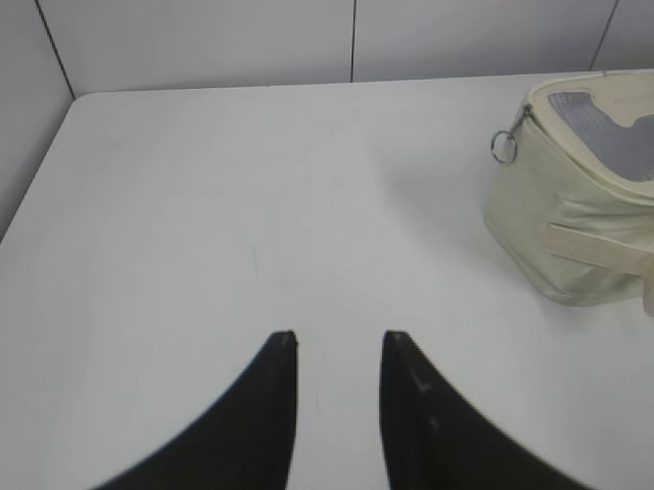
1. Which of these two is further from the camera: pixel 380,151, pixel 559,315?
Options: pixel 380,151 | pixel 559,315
pixel 380,151
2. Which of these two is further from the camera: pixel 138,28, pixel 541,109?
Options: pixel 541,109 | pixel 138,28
pixel 138,28
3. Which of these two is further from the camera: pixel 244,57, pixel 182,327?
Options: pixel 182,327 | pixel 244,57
pixel 244,57
